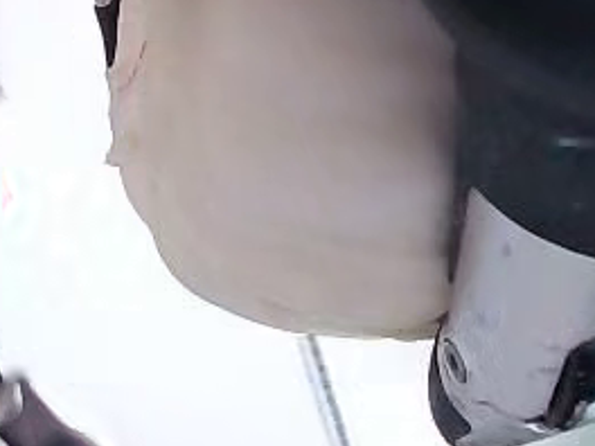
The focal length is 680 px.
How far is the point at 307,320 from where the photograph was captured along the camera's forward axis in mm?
136

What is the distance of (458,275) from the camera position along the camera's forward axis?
108 millimetres

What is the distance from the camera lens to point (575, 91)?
6.4 cm

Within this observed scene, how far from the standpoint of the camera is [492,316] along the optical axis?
10.4 cm

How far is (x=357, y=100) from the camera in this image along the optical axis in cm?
10.1

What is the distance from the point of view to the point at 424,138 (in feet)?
0.315

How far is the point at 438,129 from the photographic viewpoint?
95mm

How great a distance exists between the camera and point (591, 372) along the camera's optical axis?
10.3cm

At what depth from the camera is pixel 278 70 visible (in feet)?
0.401

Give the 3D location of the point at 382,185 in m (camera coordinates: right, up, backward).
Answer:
(0.013, 0.006, -0.106)
